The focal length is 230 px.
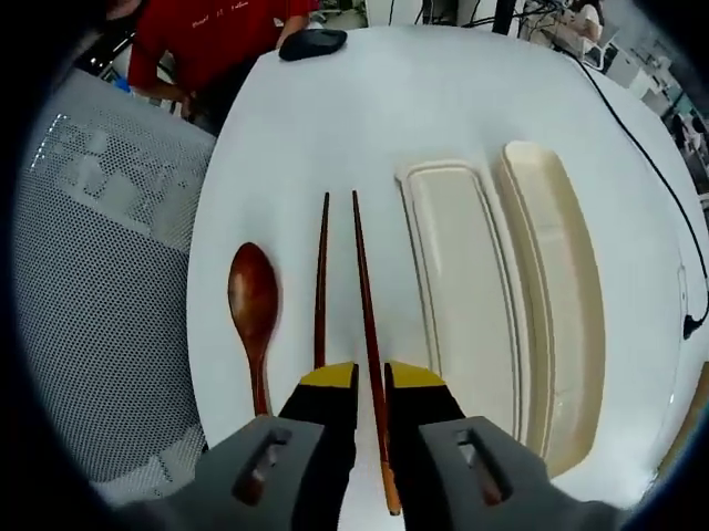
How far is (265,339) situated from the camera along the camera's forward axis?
5.12 inches

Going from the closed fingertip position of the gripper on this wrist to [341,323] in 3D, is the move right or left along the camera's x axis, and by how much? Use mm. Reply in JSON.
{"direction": "left", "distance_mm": 25}

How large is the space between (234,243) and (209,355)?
0.292 ft

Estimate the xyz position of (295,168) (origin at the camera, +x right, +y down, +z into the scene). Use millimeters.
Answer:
(-55, -71, 166)

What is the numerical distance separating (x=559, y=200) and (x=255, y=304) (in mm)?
215

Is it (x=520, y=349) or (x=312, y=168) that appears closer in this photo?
(x=520, y=349)

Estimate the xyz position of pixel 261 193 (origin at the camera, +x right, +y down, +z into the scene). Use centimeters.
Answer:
(-8.1, -5.2, 16.5)

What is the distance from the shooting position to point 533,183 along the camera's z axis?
0.426 feet

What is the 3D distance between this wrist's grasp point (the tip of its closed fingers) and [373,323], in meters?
0.02

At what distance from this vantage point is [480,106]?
16.2 cm

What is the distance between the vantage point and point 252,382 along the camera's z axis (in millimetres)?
123

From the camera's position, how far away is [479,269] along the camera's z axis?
0.13 m

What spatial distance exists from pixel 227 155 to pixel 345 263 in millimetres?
169

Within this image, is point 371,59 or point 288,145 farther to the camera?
point 371,59

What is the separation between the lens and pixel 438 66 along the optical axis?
0.18m

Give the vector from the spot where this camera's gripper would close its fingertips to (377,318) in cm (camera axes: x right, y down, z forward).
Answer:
(-0.5, -2.2, 0.3)

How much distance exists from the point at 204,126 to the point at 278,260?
210 mm

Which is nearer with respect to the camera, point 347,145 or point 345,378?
point 345,378

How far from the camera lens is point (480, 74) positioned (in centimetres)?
17.6

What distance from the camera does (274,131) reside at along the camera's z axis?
7.22 inches

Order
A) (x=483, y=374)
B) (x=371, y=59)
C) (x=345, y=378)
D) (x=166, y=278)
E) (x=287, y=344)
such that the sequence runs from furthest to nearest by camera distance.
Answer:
(x=371, y=59), (x=166, y=278), (x=287, y=344), (x=483, y=374), (x=345, y=378)

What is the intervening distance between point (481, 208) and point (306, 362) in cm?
14.7

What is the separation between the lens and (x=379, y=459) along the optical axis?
106mm

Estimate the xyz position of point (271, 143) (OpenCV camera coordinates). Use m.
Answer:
(-0.084, -0.104, 0.179)

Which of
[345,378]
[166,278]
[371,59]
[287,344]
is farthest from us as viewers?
[371,59]

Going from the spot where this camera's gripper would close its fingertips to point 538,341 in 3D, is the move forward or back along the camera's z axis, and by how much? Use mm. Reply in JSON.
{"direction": "back", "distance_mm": 22}

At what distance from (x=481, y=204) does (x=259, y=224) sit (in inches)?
6.11
